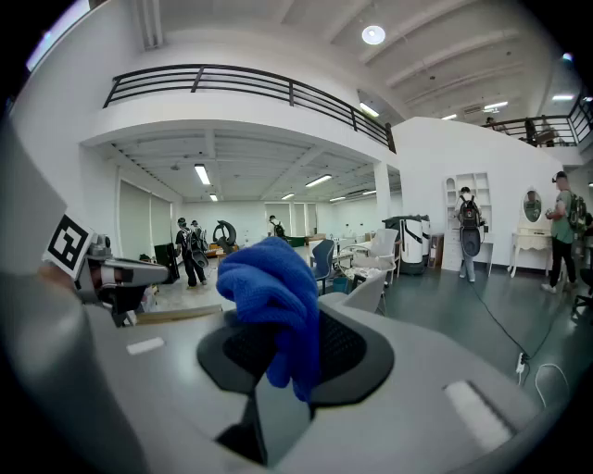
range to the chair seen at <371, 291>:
0.6m
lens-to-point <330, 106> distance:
2.2m
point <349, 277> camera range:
1.2m
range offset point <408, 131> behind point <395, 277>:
0.5m
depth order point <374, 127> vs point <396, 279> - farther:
point <374, 127>
